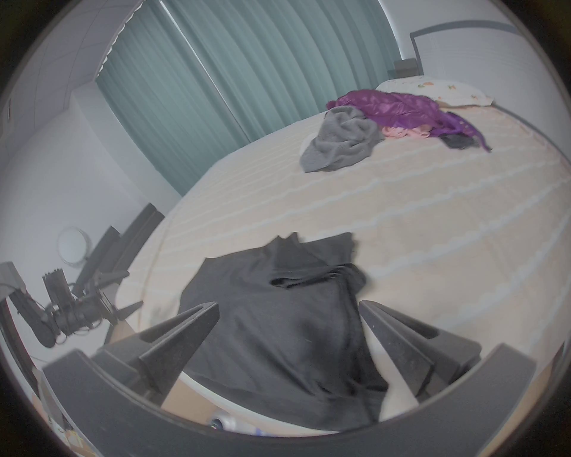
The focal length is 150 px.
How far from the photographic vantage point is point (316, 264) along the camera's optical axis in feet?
0.611

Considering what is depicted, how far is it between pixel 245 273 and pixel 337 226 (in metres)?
0.156

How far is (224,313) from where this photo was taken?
7.56 inches

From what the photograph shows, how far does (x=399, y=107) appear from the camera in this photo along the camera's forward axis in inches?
11.18

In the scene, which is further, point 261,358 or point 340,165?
point 340,165

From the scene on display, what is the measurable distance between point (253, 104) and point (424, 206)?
1639mm

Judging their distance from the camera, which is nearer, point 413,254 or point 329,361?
point 329,361

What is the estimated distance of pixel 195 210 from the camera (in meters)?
0.616

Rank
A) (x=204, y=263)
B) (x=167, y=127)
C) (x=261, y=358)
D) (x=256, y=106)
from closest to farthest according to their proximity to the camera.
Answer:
(x=261, y=358)
(x=204, y=263)
(x=256, y=106)
(x=167, y=127)

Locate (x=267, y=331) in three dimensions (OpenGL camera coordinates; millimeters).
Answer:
(-20, -114, -152)

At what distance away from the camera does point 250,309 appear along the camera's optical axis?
180 mm

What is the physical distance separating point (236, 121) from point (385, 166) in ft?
5.329

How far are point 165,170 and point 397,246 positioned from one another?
277.9cm

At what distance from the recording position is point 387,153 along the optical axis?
0.952 ft

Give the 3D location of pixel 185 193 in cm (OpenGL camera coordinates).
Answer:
(-162.8, 58.1, -223.1)

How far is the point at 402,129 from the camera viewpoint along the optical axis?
0.306 meters

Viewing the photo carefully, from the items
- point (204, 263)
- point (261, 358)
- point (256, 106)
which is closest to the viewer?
point (261, 358)

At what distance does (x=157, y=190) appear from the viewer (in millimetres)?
1910

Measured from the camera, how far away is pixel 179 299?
0.847 feet

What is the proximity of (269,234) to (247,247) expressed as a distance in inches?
1.96

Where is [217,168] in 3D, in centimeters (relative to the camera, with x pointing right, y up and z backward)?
(-54.4, 49.1, -114.1)

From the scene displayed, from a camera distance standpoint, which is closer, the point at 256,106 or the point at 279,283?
the point at 279,283

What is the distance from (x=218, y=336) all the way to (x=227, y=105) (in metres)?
1.802
